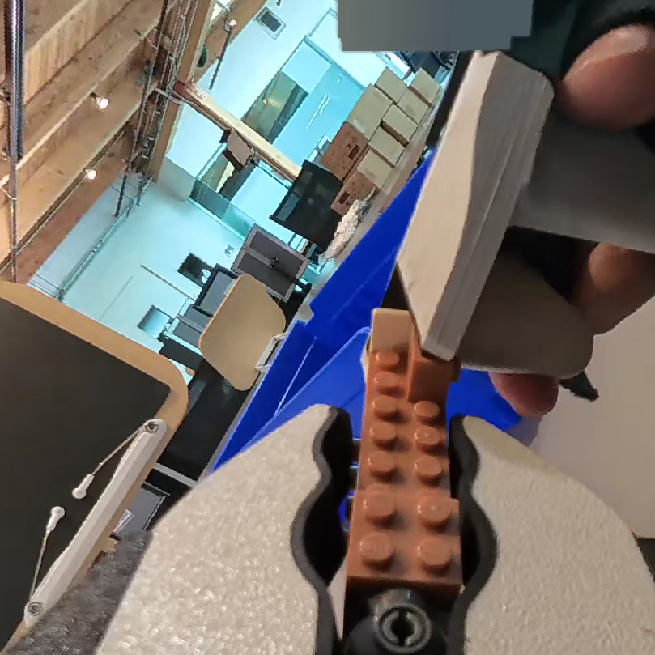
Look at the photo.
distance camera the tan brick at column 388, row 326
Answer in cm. I'd estimate 13.5cm.
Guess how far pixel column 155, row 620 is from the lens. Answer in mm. Roughly 75mm from the viewpoint.
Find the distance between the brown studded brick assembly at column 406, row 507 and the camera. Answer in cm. I'd estimate 9.8cm.
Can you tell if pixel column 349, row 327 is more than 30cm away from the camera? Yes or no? yes
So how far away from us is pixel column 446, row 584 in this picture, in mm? Roughly 84mm.
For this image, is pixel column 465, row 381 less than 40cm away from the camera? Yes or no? yes
